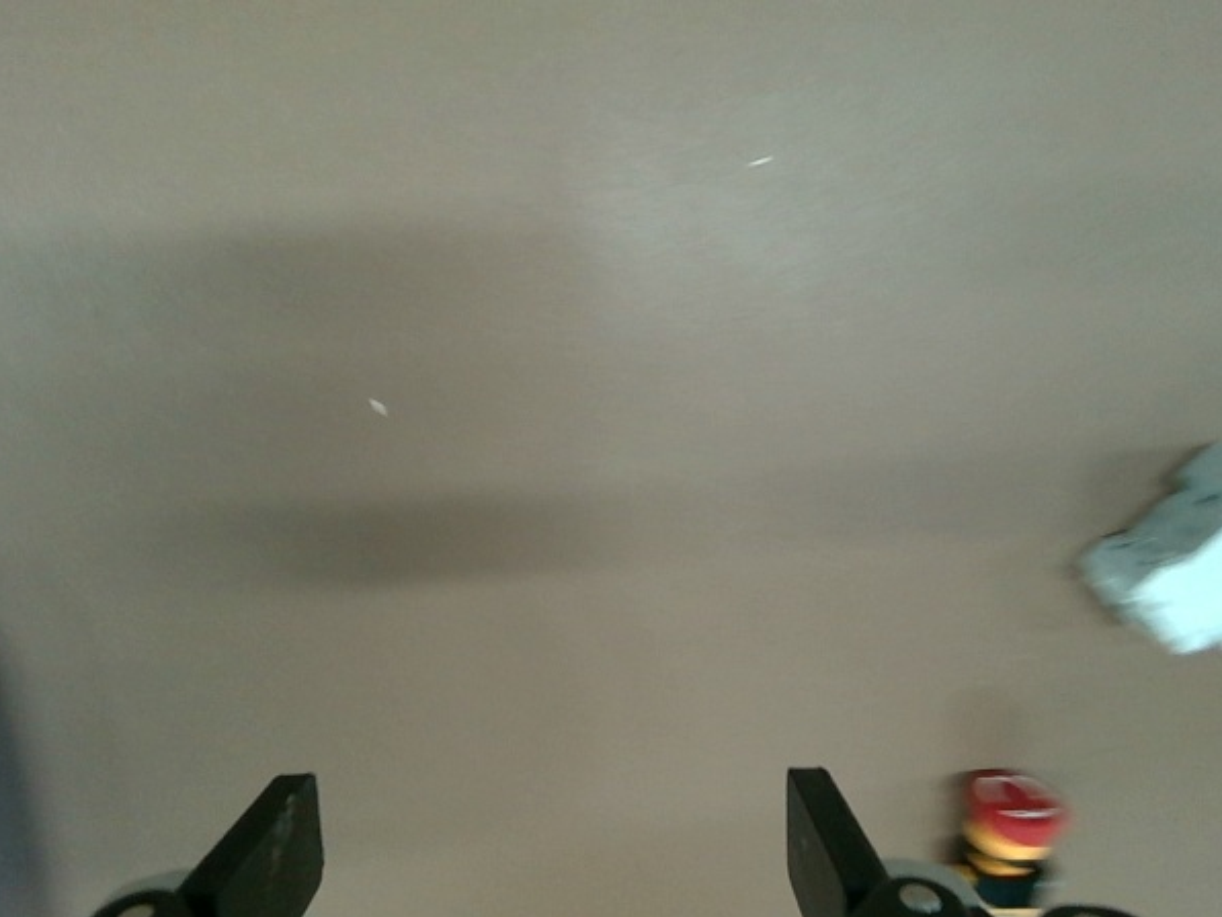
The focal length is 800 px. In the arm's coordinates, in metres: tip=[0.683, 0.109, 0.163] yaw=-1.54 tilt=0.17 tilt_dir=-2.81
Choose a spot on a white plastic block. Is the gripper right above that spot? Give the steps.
White plastic block: pixel (1186, 581)
Going straight down, the gripper lands at: (553, 531)
Offset right in the image ≈ 0.245 m
Offset up in the image ≈ -0.017 m
Image right, in the arm's axes = (cos(yaw), sin(yaw)) = (cos(-1.54), sin(-1.54)) = (0.031, -1.000)
Image up, in the arm's axes = (-sin(yaw), cos(yaw)) = (1.000, 0.031)
Move = offset right * image right + offset up * image up = 0.245 * (0.031, -1.000) + (-0.017) * (1.000, 0.031) = (-0.009, -0.246) m
Target = tip + move = (0.683, 0.109) + (-0.009, -0.246) = (0.674, -0.137) m
Distance to move = sqrt((-0.009)^2 + (-0.246)^2) = 0.246 m
Lined up (within 0.02 m)? 0.246 >= 0.02, so no
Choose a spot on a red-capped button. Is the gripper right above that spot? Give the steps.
Red-capped button: pixel (1009, 823)
Going straight down, the gripper lands at: (553, 531)
Offset right in the image ≈ 0.195 m
Offset up in the image ≈ -0.133 m
Image right, in the arm's axes = (cos(yaw), sin(yaw)) = (cos(-1.54), sin(-1.54)) = (0.031, -1.000)
Image up, in the arm's axes = (-sin(yaw), cos(yaw)) = (1.000, 0.031)
Move = offset right * image right + offset up * image up = 0.195 * (0.031, -1.000) + (-0.133) * (1.000, 0.031) = (-0.127, -0.199) m
Target = tip + move = (0.683, 0.109) + (-0.127, -0.199) = (0.556, -0.090) m
Distance to move = sqrt((-0.127)^2 + (-0.199)^2) = 0.236 m
Lined up (within 0.02 m)? 0.236 >= 0.02, so no
